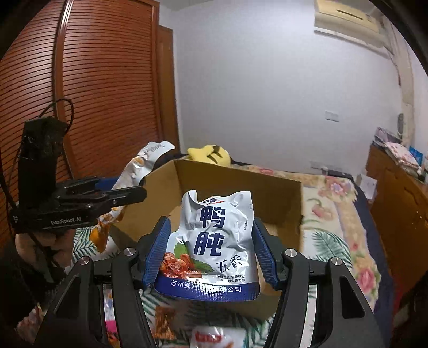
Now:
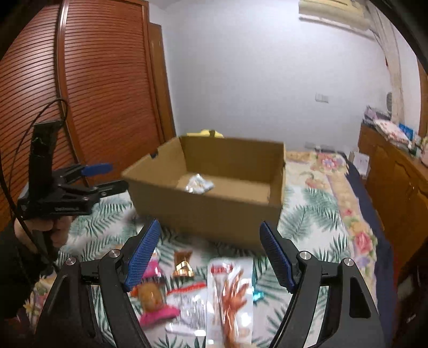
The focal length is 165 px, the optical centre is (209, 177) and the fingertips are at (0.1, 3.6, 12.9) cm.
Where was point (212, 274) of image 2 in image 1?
[196, 341]
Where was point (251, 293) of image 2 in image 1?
out of view
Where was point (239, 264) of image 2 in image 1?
[229, 334]
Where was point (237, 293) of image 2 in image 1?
out of view
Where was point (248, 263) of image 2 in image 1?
[240, 335]
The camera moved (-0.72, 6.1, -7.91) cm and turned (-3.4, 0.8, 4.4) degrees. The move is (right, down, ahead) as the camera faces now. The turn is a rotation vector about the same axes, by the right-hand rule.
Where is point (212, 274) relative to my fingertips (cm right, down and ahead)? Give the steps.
Match in image 1: (196, 341)
Lens distortion: too large to triangulate
Estimated depth: about 23.1 cm
Right of the camera: about 0.5 cm
Down from the camera: about 15.5 cm
From the fingertips = (right, down, depth) - fingertips = (0.5, 15.5, 23.1) - (0.1, 3.6, 12.9) = (0.4, 11.9, 10.2) cm
Is that point where the fingertips would close? no
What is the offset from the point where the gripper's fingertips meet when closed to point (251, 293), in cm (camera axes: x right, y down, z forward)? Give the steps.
Match in image 1: out of view, so can't triangulate
Estimated depth: about 19.0 cm
Right of the camera: about 6.0 cm
Down from the camera: about 16.7 cm
From the fingertips = (right, down, depth) - fingertips = (6.0, 16.7, 19.0) - (0.1, 3.6, 12.9) = (5.9, 13.1, 6.1) cm
Is that point where the fingertips would close? no
